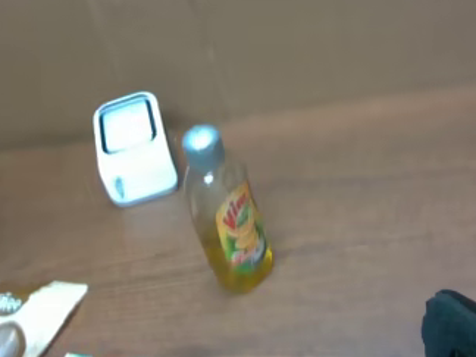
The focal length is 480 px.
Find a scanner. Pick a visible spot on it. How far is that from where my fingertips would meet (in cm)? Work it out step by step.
Where the fingertips would meet: at (195, 312), depth ≈ 9.5 cm
Scanner: at (132, 149), depth ≈ 58.5 cm
Forward = object depth − fingertip depth = 58.5 − 9.5 = 49.0 cm
Right of the fingertips ≈ -7.8 cm
Down from the fingertips ≈ -2.1 cm
Total distance = √(forward² + right² + down²) = √(49.0² + (-7.8)² + (-2.1)²) = 49.7 cm
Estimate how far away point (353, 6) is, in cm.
57.4
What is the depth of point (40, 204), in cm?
66.2
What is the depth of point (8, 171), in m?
0.771
